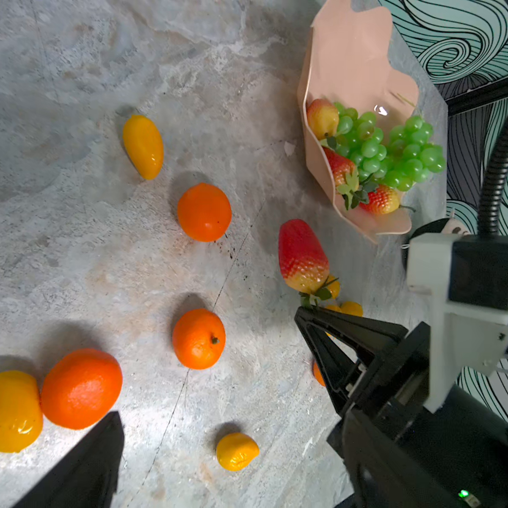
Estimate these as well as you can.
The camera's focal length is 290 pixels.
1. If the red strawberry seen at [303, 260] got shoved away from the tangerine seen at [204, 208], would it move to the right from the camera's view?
yes
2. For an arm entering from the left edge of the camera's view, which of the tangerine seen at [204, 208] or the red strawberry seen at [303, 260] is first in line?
the tangerine
